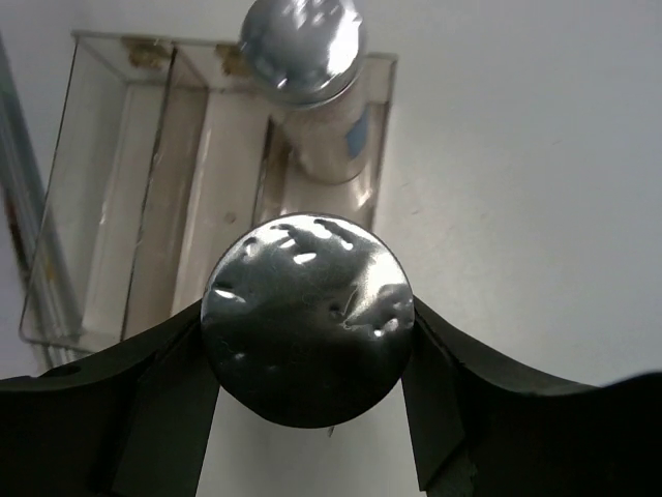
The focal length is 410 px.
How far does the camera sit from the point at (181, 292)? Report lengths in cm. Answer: 33.4 cm
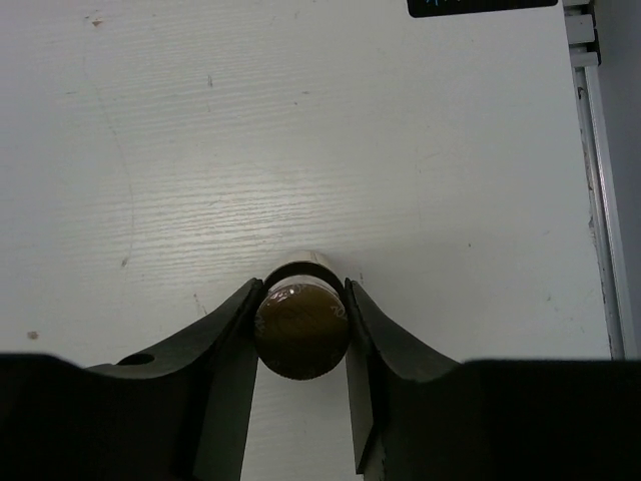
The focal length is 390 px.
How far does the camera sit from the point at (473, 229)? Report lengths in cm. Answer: 27.3 cm
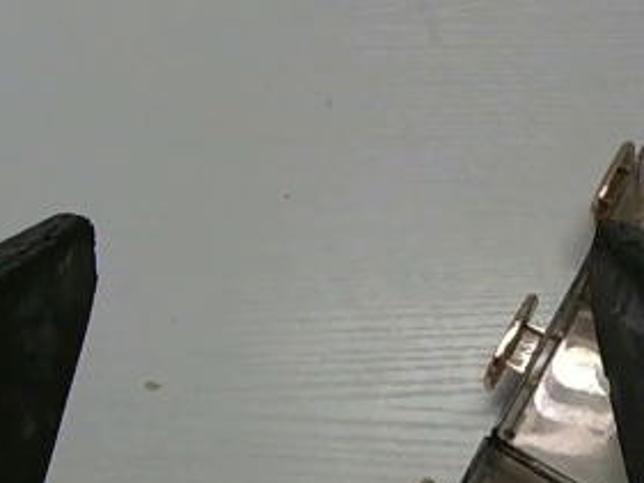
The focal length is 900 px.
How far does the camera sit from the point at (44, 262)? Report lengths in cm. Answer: 13.4 cm
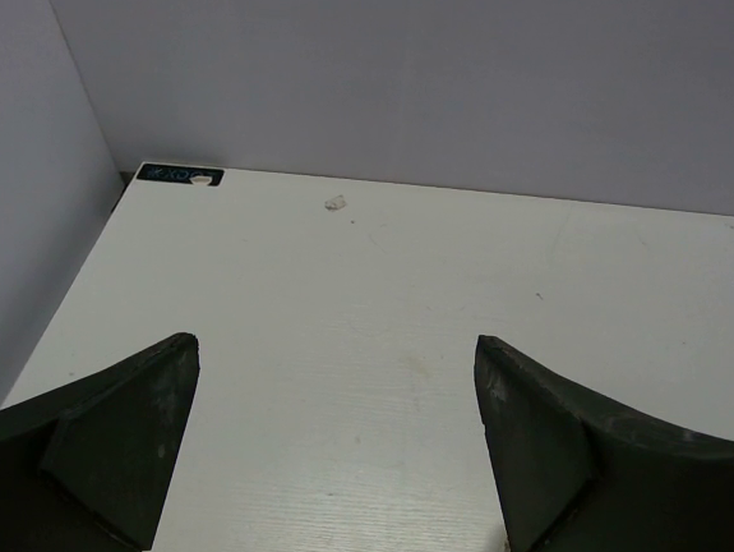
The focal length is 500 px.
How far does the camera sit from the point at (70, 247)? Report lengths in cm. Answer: 58.8 cm
